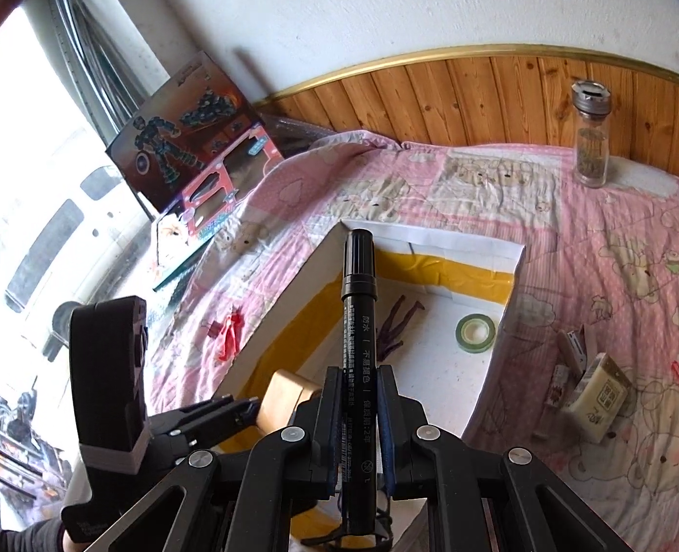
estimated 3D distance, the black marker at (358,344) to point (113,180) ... 478.1 centimeters
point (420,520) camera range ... 14.2 centimeters
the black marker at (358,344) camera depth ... 11.8 centimeters
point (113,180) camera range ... 327.6 centimeters
